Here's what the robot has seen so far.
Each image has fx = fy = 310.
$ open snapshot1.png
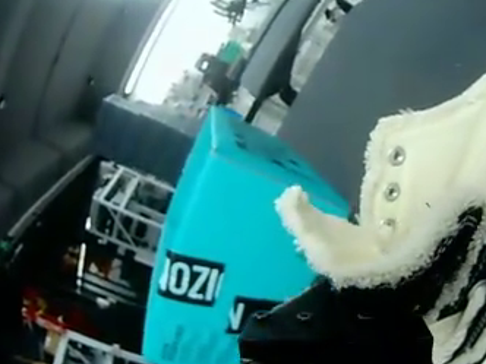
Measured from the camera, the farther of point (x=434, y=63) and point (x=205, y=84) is point (x=205, y=84).
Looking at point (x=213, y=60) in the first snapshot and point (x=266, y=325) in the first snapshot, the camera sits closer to point (x=266, y=325) in the first snapshot.
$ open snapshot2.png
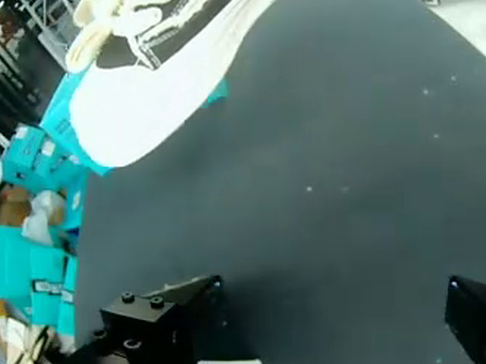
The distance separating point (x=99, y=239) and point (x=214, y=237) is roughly 24 centimeters.
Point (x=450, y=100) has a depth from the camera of 27 centimeters.
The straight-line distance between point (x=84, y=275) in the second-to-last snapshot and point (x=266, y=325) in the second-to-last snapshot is 416 centimeters.
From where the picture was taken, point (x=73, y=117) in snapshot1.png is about 481 centimeters away.
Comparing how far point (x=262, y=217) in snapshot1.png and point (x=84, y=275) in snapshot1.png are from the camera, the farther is point (x=84, y=275) in snapshot1.png.
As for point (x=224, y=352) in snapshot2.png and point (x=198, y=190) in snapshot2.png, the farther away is point (x=198, y=190) in snapshot2.png.
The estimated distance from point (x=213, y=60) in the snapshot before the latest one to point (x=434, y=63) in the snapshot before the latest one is 508 centimeters.
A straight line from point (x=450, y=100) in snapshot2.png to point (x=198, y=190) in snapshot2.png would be 32 centimeters long.
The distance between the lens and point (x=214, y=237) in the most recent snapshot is 34 centimeters.
